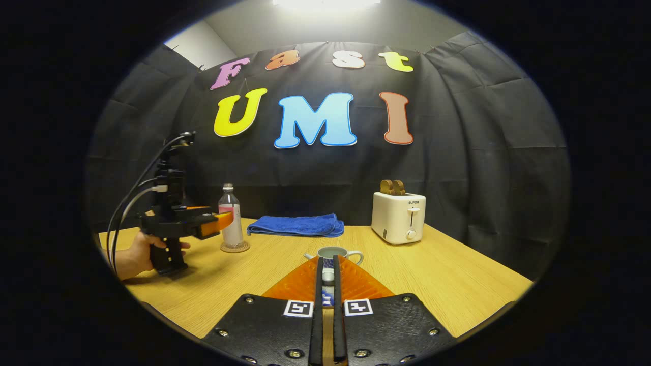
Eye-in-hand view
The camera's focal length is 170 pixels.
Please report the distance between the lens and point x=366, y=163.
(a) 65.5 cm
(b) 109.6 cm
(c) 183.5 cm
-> (a)
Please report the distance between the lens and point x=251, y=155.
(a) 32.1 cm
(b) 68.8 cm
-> (b)
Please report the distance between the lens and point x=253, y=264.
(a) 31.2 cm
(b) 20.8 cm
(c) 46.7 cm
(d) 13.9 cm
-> (a)
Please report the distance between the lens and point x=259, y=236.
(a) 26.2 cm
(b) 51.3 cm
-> (b)
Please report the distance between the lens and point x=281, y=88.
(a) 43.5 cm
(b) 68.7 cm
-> (b)
